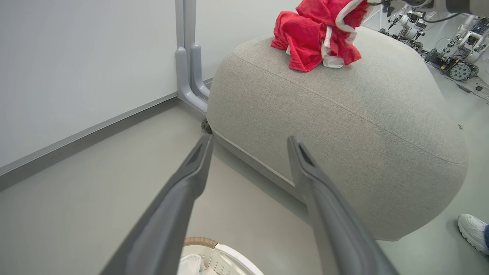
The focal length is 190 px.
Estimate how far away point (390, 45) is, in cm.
68.3
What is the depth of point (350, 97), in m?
0.34
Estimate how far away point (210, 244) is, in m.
0.29
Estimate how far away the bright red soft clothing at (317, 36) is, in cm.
38.7
